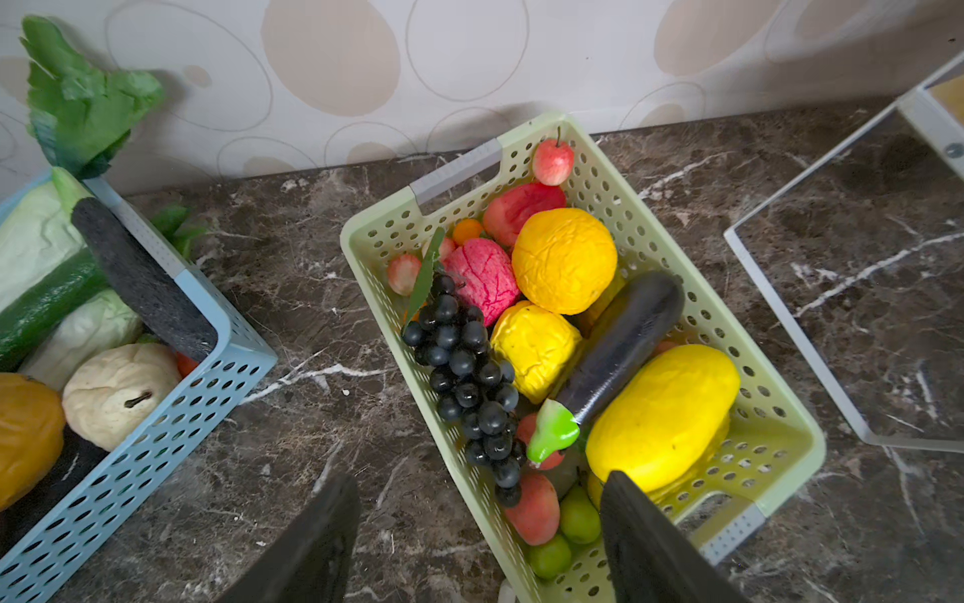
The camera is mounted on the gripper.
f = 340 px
With the gripper opened to 110 millimetres, will the small yellow fruit near <564, 254> fit between the fingers? True or false? Answer: true
Tell me how far into the scene the eggplant near <644, 310> sits, measured from the camera. Tell me briefly. Answer: About 234 millimetres from the camera.
Please estimate the real-world length of the eggplant near <644, 310>, taking its longest visible dimension. Answer in a sentence. Answer: That's around 158 millimetres.
Based on this photo, what's the distance between the eggplant near <644, 310> and the pale green basket near <768, 457>? Tell me briefly. Answer: Approximately 122 millimetres.
